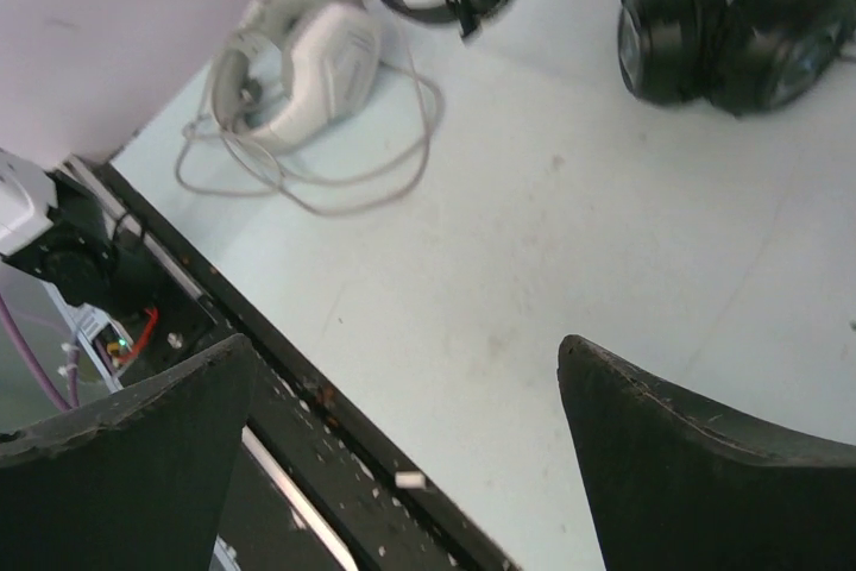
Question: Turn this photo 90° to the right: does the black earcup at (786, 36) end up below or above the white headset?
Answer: below

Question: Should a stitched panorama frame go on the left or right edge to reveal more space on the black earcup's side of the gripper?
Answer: right

